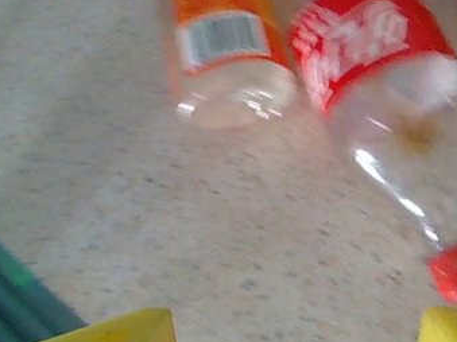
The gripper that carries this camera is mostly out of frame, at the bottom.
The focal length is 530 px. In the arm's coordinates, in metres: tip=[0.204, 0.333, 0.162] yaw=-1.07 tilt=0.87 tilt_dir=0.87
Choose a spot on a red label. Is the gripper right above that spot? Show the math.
Red label: pixel (368, 23)
Going straight down, the gripper lands at: (436, 327)
Offset right in the picture ≈ -0.004 m
Offset up in the picture ≈ 0.111 m
Picture right, in the arm's axes = (cos(yaw), sin(yaw)) = (cos(-1.07), sin(-1.07)) = (0.480, -0.877)
Picture up, in the arm's axes = (-sin(yaw), cos(yaw)) = (0.877, 0.480)
Move = offset right × picture right + offset up × picture up = -0.004 × (0.480, -0.877) + 0.111 × (0.877, 0.480) = (0.095, 0.057) m
New position = tip + move = (0.204, 0.333) + (0.095, 0.057) = (0.299, 0.390) m
Length of the move = √(0.095² + 0.057²) = 0.111 m
Lined up (within 0.02 m)? 0.111 ≥ 0.02, so no
